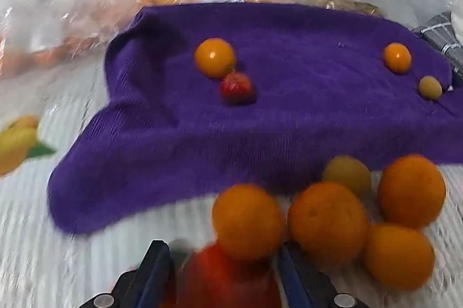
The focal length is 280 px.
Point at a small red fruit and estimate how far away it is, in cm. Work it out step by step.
Pixel: (235, 88)
Edges: (219, 88), (253, 88)
Span in the image = 253 - 219 = 34 px
Physical span ≈ 2.3 cm
Depth = focal length · physical span / span in the image = 280 · 2.3 / 34 = 18.9 cm
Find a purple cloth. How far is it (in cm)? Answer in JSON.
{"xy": [165, 141], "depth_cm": 12.5}
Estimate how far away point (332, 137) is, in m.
0.136
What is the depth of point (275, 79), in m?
0.214
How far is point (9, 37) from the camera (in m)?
0.203
